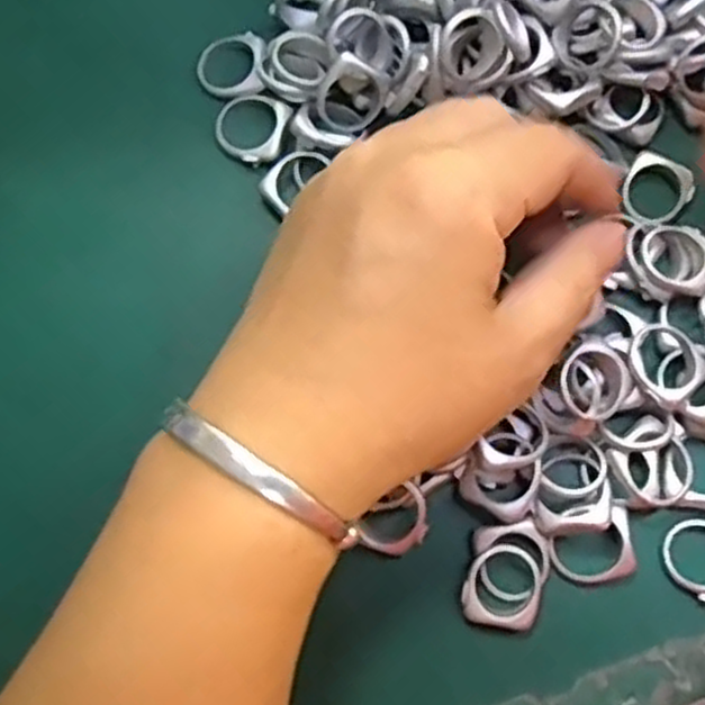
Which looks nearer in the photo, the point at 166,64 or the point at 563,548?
the point at 563,548

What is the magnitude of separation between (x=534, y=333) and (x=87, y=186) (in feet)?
0.490

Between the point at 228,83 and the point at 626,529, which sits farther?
the point at 228,83

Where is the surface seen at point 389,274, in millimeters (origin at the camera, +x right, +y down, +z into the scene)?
(8, -16, 183)

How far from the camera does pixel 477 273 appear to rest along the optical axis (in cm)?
18.7

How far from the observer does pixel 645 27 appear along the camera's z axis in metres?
0.259

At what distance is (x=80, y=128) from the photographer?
0.897 ft

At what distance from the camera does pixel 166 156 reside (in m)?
0.270

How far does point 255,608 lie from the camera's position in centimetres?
18.3

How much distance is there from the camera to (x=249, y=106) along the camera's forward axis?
10.61 inches

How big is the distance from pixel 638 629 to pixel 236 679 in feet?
0.381

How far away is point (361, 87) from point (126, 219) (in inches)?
3.26

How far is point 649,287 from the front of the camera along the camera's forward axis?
250mm

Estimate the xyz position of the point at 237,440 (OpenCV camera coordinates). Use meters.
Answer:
(-0.024, 0.018, 0.186)

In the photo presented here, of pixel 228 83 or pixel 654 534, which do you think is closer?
pixel 654 534

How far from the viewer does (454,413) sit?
19.2 cm

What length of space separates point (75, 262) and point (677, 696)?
0.210m

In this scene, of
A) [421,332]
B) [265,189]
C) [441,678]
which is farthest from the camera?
[265,189]

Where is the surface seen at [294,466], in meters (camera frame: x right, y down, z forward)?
(-0.012, 0.024, 0.185)

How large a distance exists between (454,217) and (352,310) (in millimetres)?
30

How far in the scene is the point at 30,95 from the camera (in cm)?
27.6

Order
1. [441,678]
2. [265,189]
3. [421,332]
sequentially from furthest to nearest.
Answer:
1. [265,189]
2. [441,678]
3. [421,332]
